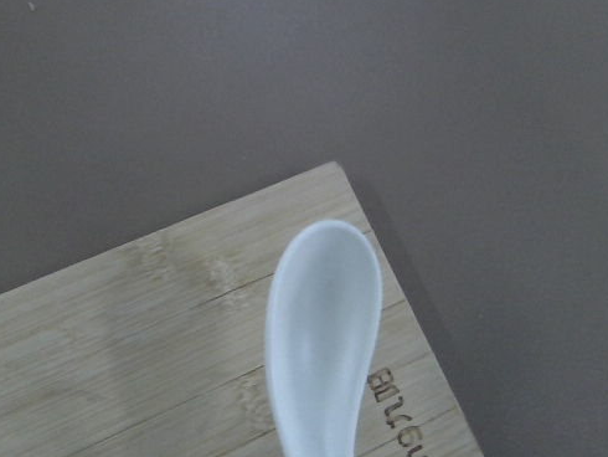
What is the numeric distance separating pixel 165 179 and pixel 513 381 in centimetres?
16.0

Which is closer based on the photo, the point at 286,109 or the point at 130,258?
the point at 130,258

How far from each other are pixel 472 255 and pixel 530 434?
73 mm

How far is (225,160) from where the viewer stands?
238 millimetres

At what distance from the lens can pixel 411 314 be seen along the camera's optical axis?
218mm

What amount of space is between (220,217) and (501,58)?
5.94 inches

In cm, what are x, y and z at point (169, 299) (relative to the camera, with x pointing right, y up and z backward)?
(-4.9, -2.6, -20.8)

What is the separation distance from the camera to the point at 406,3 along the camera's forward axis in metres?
0.272

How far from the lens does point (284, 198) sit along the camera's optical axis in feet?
0.743

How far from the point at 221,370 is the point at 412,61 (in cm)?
15.9

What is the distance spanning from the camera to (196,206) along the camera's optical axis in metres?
0.230

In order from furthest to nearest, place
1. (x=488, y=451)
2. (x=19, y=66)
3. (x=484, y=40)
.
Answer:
(x=484, y=40) > (x=19, y=66) > (x=488, y=451)

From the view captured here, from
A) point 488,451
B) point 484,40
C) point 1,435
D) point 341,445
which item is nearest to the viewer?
point 341,445

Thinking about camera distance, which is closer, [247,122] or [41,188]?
[41,188]

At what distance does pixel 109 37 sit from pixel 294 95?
0.274ft

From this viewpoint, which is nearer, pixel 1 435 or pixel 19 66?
pixel 1 435

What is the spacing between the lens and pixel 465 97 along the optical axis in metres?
0.261

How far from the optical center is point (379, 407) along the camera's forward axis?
20.4 cm

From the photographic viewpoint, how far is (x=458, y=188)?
24.7cm

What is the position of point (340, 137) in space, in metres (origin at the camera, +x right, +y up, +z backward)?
(0.016, 0.039, -0.247)

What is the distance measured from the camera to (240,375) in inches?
7.94

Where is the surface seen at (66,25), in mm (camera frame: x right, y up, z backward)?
(-102, 87, -247)

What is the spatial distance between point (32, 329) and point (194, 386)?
60mm
